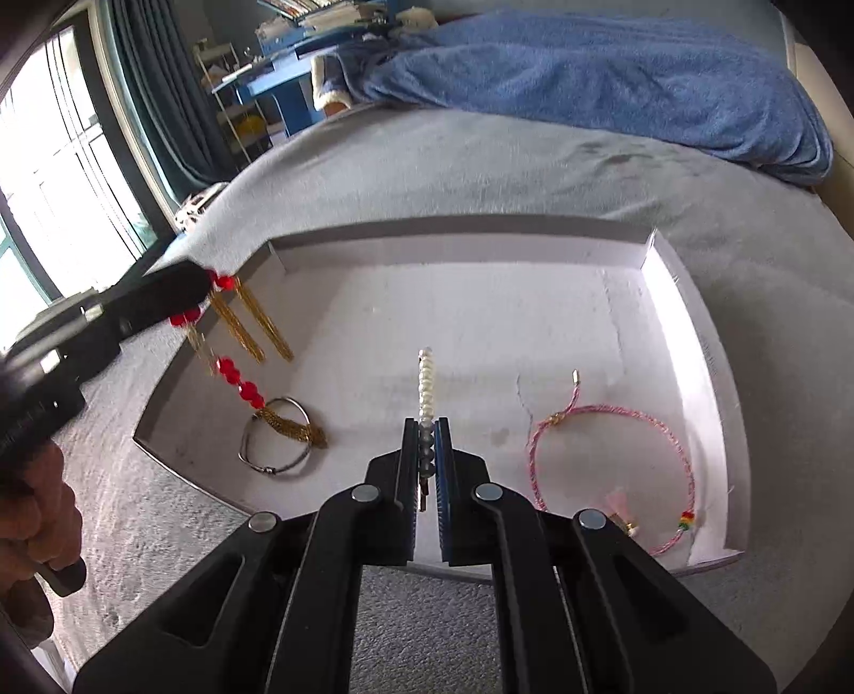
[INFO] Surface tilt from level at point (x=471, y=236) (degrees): 79°
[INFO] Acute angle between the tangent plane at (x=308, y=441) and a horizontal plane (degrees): 0°
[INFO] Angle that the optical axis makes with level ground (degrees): 50°
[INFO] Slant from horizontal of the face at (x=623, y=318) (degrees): 2°
